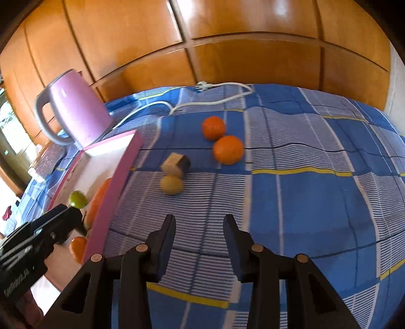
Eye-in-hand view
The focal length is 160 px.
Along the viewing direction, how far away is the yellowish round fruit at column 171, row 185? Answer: 18.6 centimetres
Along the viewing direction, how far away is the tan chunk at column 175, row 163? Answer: 19.3 centimetres
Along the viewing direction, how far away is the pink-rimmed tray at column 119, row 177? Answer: 21.0 centimetres
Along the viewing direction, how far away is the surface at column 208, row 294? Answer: 11.0 centimetres
